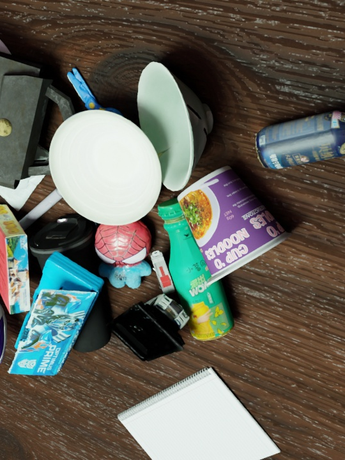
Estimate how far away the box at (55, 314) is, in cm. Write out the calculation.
Endpoints: (75, 262), (27, 375)
Real size ≈ 19.2 cm
Size in the image = sqrt((75 - 27)^2 + (375 - 262)^2) = 123 px
Focal length ≈ 590 px
Distance from the camera = focal length * real size / size in the image = 590 * 19.2 / 123 = 92.1 cm
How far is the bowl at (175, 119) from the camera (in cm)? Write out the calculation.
Endpoints: (145, 66), (189, 178)
Real size ≈ 16.0 cm
Size in the image = sqrt((189 - 145)^2 + (178 - 66)^2) = 120 px
Distance from the camera = focal length * real size / size in the image = 590 * 16.0 / 120 = 78.7 cm
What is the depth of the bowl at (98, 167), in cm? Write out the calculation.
Endpoints: (105, 110), (105, 224)
Real size ≈ 16.8 cm
Size in the image = 224 - 110 = 114 px
Distance from the camera = focal length * real size / size in the image = 590 * 16.8 / 114 = 86.9 cm
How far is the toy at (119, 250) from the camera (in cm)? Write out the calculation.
Endpoints: (133, 222), (132, 288)
Real size ≈ 10.4 cm
Size in the image = sqrt((133 - 132)^2 + (288 - 222)^2) = 66 px
Distance from the camera = focal length * real size / size in the image = 590 * 10.4 / 66 = 93.0 cm
